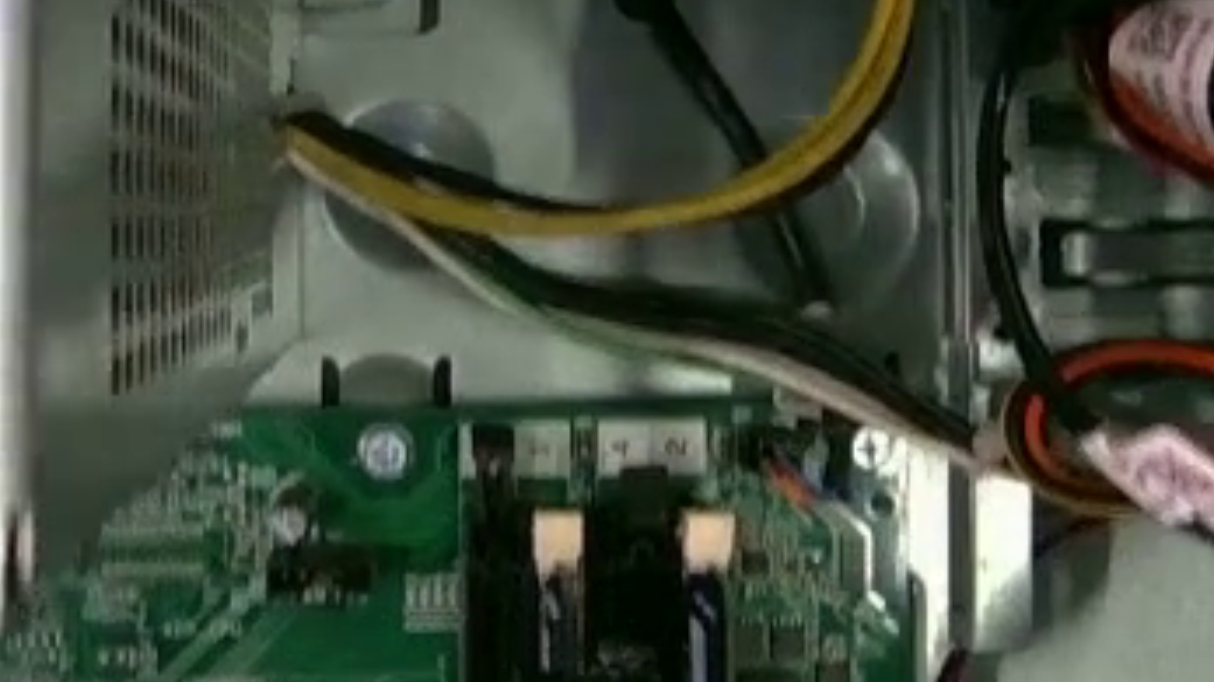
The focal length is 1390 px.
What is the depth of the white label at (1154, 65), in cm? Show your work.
Real size ≈ 1.2 cm
Endpoints: (1109, 61), (1213, 71)
Apparent size = √((1213 - 1109)² + (71 - 61)²) = 104 px
Distance from the camera = focal length × real size / apparent size = 1390 × 1.2 / 104 = 16.0 cm
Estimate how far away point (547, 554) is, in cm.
19.1
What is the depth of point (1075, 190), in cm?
21.7
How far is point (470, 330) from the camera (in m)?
0.216
